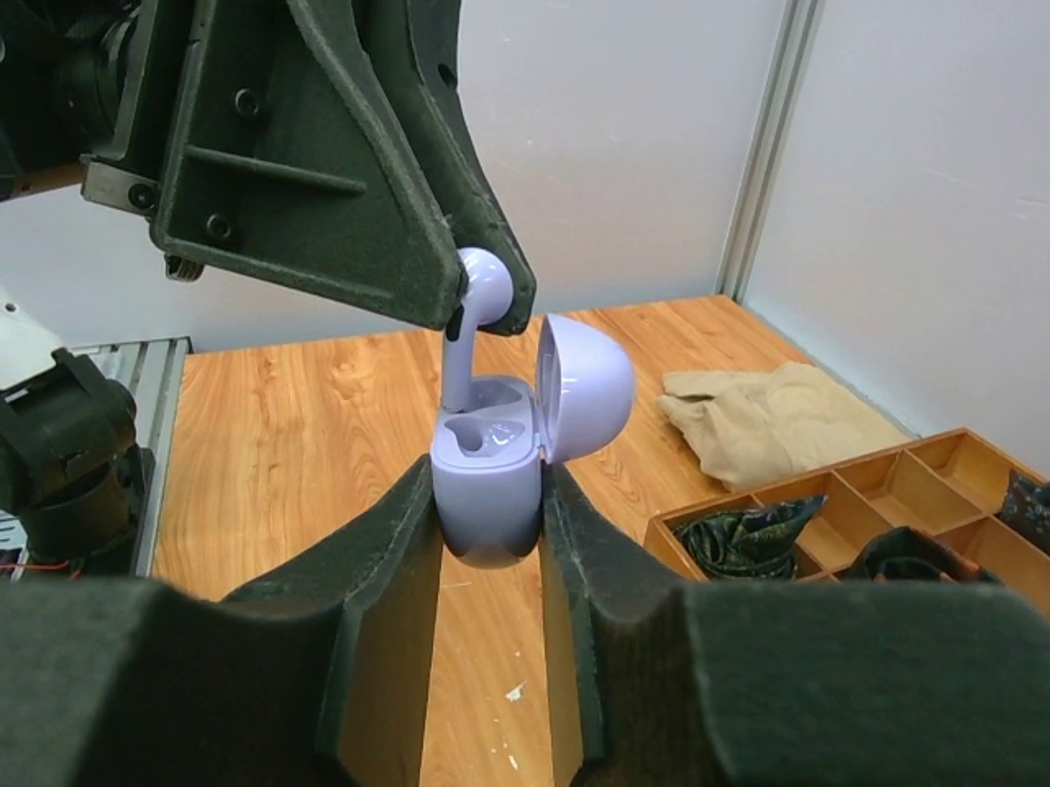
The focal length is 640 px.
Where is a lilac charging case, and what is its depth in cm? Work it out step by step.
Position in the image: (489, 446)
Edges: (444, 536), (596, 332)
Span in the image = sqrt((596 - 444)**2 + (536 - 332)**2) = 254 px
True span ~ 4.8 cm
Depth = focal length * true span / span in the image = 640 * 4.8 / 254 = 12.1 cm
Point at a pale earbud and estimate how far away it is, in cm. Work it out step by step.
Position in the image: (489, 287)
Edges: (462, 411), (490, 253)
Span in the image = sqrt((490 - 462)**2 + (411 - 253)**2) = 160 px
True span ~ 3.2 cm
Depth = focal length * true span / span in the image = 640 * 3.2 / 160 = 12.8 cm
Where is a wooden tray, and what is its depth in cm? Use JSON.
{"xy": [939, 484], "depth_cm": 52.5}
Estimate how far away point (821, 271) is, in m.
0.78
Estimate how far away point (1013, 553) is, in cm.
47.5
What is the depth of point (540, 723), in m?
0.39
